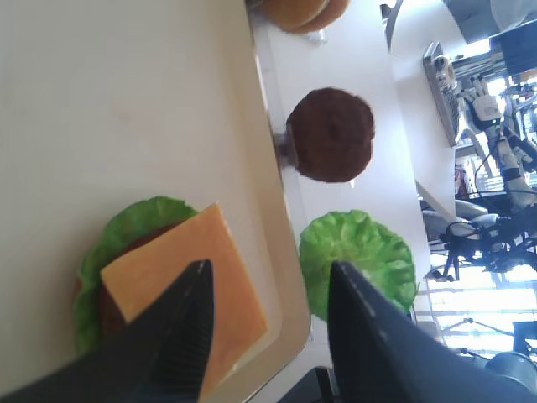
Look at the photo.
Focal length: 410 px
What is the Euclidean distance from the gripper fingertips to the cheese at (135, 279), in cm?
11.4 centimeters
